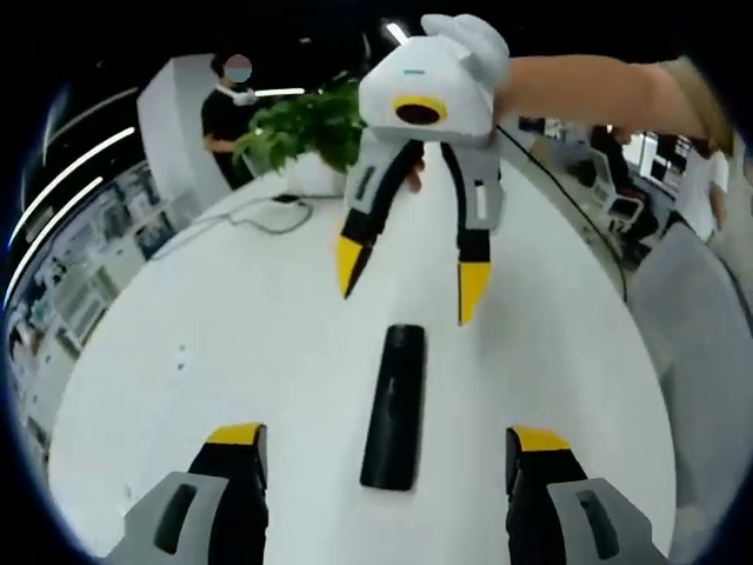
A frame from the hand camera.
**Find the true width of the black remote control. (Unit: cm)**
4.1

